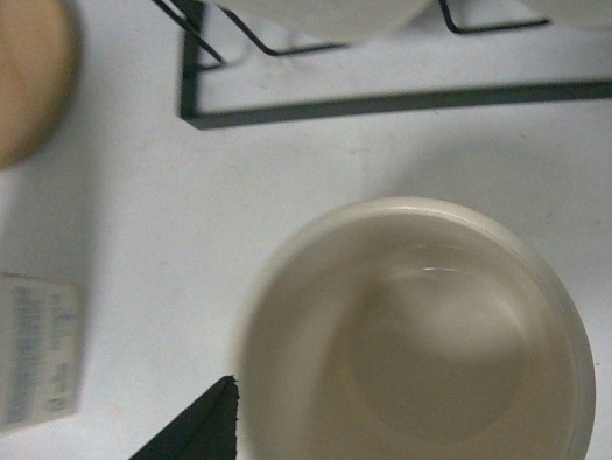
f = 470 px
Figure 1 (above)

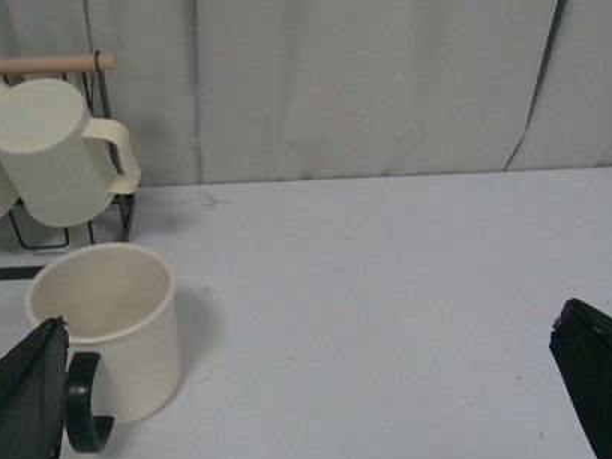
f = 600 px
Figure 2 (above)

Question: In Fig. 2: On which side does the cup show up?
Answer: left

